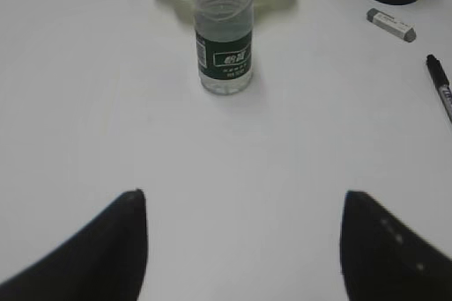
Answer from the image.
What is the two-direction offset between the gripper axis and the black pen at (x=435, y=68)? Right: 21.6 centimeters, down: 5.9 centimeters.
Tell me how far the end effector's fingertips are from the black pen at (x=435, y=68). 42.2 centimeters.
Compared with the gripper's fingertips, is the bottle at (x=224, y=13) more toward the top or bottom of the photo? Top.
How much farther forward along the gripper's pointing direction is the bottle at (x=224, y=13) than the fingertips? 29.4 centimeters.
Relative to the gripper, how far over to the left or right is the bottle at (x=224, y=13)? Left: 1.2 centimeters.
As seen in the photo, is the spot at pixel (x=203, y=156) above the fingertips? Yes.
